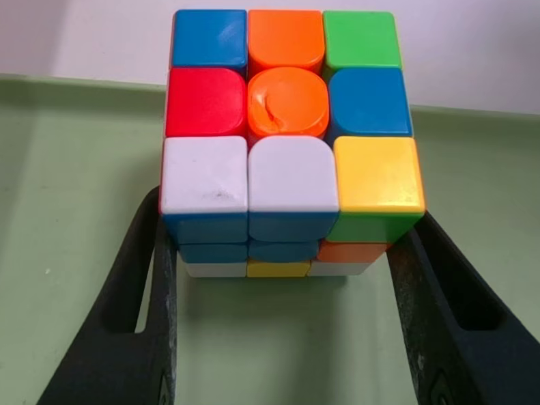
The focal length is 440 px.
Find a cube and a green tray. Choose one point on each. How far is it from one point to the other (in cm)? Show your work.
Cube: pixel (383, 206), depth ≈ 9.8 cm
Green tray: pixel (13, 174), depth ≈ 15.6 cm
Difference across the image ≈ 11.4 cm
Depth difference = 15.6 − 9.8 = 5.8 cm
Distance = √(difference across the image² + depth difference²) = √(11.4² + 5.8²) = 12.8 cm
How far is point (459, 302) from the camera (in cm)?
9.8
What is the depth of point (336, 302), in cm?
14.6
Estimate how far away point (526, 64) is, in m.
0.19
